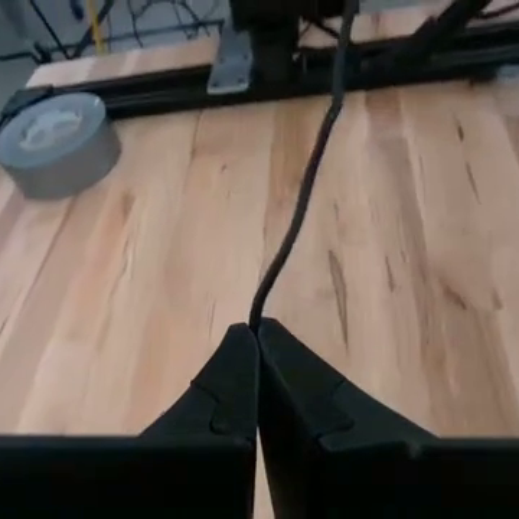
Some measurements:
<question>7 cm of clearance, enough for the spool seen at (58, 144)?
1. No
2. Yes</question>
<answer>1</answer>
